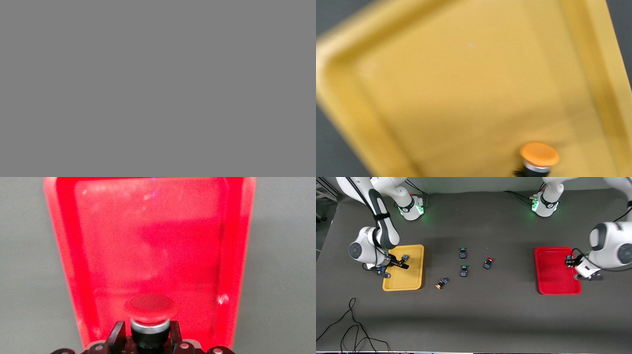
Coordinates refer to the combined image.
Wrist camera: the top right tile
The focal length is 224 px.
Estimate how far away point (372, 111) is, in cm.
24.2
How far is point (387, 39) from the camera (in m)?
0.22
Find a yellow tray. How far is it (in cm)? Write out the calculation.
Pixel: (469, 95)
Edge pixels: (345, 139), (630, 86)
Span in the image = √((630 − 345)² + (139 − 86)²) = 290 px
Real span ≈ 27.6 cm
Depth = focal length × real span ÷ span in the image = 224 × 27.6 ÷ 290 = 21.3 cm
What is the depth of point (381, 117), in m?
0.24
